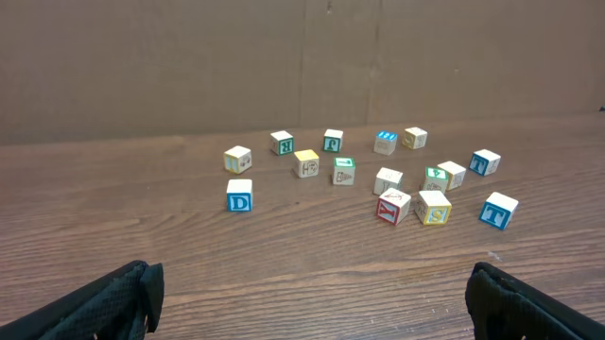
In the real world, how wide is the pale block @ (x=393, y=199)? Around 0.036 metres across.
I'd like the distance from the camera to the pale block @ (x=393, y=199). The camera is 0.371 metres from the pale block @ (x=393, y=199).
